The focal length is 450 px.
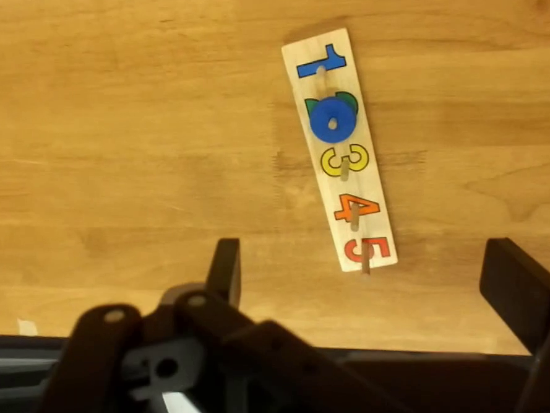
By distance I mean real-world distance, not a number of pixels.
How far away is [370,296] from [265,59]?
0.829ft

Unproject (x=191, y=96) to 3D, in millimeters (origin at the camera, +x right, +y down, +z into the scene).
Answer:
(-74, -98, 403)

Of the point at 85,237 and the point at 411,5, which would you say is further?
the point at 85,237

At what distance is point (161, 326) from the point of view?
11.2 cm

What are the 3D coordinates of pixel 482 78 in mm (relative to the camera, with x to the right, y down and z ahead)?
(164, -101, 357)

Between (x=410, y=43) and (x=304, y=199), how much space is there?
0.162m

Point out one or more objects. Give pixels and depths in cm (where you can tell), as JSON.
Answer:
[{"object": "stand", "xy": [362, 184], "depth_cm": 40.4}, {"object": "ring", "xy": [321, 121]}, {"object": "pegs", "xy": [354, 217], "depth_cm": 41.5}]

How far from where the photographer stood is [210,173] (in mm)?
432

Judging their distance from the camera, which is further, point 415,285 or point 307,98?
point 415,285

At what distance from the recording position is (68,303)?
1.755 feet

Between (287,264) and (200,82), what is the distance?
19.6 centimetres

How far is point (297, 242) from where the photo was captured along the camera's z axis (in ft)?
1.472

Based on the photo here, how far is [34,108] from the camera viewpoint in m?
0.434

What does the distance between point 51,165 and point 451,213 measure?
1.278 feet

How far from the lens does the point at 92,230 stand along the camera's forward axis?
19.07 inches

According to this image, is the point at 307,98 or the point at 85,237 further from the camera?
the point at 85,237

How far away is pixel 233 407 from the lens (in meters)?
0.097

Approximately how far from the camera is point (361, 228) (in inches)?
16.67
